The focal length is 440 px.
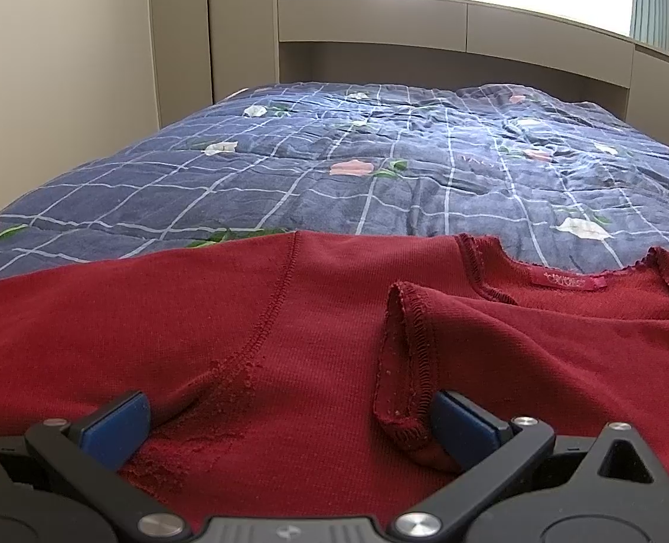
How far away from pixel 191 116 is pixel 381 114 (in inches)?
12.79

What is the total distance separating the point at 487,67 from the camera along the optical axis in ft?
4.859

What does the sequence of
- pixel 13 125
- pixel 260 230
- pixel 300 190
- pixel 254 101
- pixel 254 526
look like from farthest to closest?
1. pixel 13 125
2. pixel 254 101
3. pixel 300 190
4. pixel 260 230
5. pixel 254 526

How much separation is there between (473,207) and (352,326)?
207mm

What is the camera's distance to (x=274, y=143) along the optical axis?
0.498 meters

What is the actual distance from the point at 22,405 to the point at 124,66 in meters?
1.647

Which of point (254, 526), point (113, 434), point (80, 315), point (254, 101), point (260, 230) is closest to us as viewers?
point (254, 526)

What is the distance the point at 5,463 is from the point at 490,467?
0.344ft

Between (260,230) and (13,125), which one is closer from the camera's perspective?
(260,230)

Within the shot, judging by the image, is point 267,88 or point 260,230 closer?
point 260,230

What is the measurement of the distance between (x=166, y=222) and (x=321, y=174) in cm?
15.3

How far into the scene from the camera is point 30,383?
0.132 metres

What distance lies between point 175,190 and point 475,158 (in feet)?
1.109

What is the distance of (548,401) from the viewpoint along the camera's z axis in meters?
0.142

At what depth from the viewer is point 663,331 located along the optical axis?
7.30 inches

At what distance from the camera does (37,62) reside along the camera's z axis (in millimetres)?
975

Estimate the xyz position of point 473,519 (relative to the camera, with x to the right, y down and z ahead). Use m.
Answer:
(0.025, 0.042, 0.065)

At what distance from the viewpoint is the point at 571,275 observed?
0.256m

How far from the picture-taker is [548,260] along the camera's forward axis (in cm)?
27.5

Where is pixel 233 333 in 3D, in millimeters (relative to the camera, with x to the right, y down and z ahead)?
(-41, 26, 176)

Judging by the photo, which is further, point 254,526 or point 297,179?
point 297,179

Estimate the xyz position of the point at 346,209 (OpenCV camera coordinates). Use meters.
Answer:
(0.009, -0.046, 0.323)

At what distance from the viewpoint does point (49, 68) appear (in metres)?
1.029
